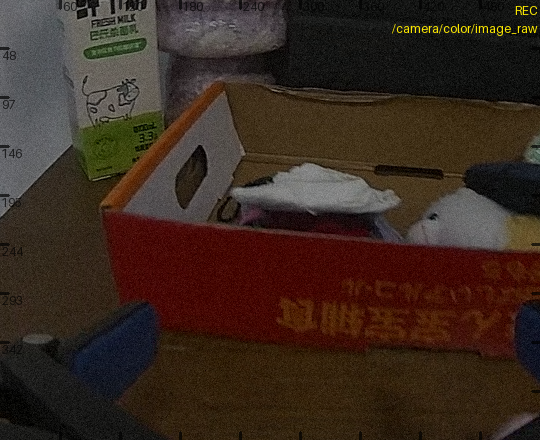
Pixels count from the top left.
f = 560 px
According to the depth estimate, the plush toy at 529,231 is 27.0 cm from the camera.
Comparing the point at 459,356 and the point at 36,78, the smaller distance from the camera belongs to the point at 459,356.
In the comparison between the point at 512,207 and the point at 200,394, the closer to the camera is the point at 200,394.
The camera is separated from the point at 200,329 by 28.7 cm.
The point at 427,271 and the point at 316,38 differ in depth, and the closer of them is the point at 427,271.
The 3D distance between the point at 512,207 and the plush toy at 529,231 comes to 3.1 cm.
